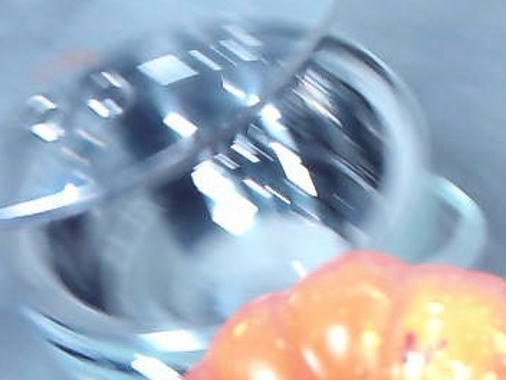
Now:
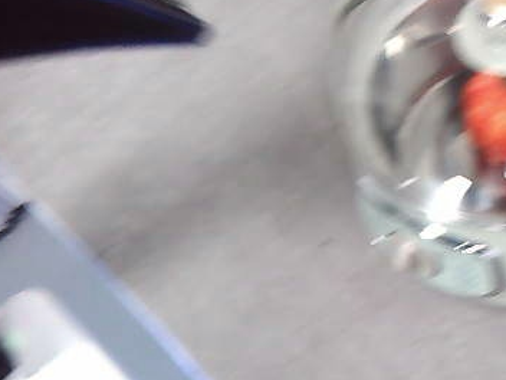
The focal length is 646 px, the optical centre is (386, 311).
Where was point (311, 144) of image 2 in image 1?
hidden
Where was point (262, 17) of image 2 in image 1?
out of view
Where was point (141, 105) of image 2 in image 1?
out of view
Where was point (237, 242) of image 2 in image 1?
out of view
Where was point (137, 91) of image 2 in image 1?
out of view
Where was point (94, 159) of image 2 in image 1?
out of view
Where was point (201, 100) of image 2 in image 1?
out of view
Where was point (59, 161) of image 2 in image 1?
out of view
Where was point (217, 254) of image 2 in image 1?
out of view
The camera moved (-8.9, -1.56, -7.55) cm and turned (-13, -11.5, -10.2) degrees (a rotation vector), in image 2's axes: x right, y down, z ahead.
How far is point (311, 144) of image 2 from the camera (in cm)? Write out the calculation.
Same point in image 1: hidden, so can't triangulate
Estimated depth ≈ 60.1 cm
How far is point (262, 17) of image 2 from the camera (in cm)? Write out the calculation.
Same point in image 1: out of view, so can't triangulate
Estimated depth ≈ 67.7 cm
